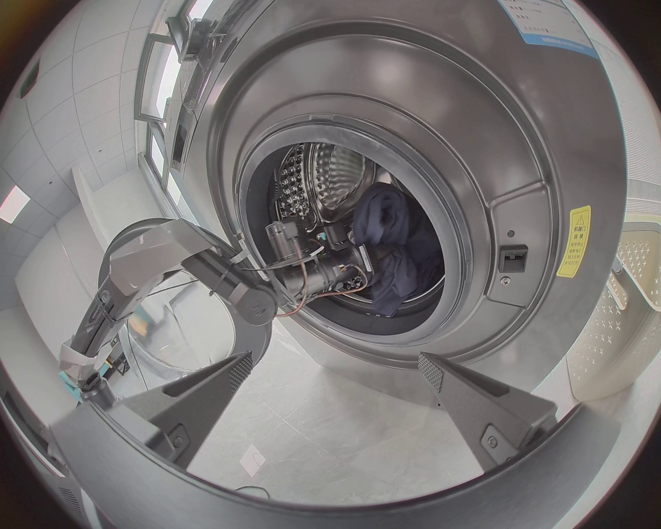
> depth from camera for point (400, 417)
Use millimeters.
363 mm
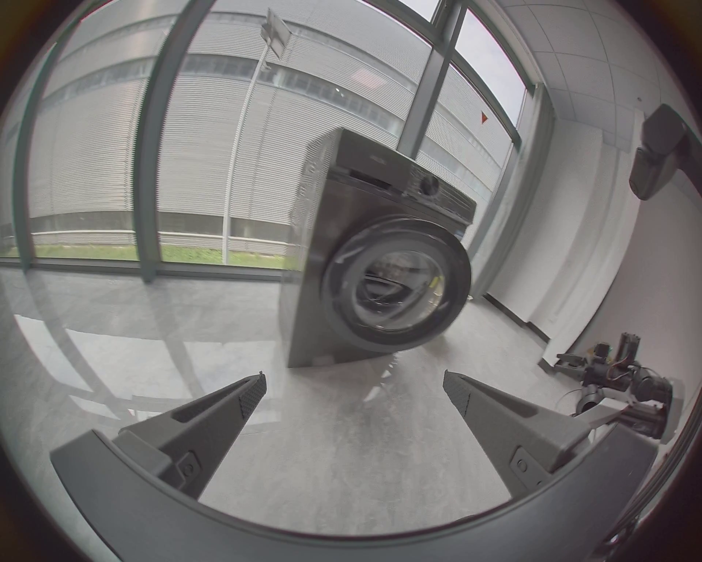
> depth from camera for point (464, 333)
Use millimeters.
1393 mm
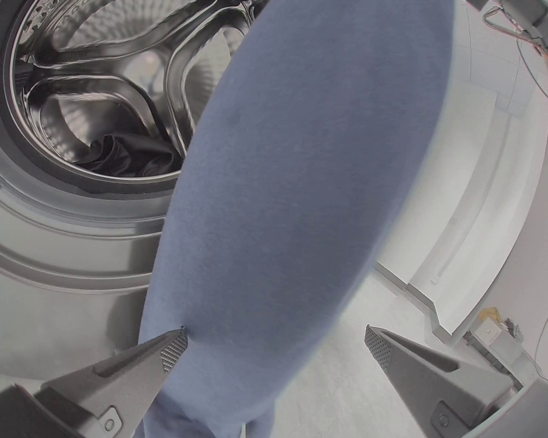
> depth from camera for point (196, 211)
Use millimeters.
91 mm
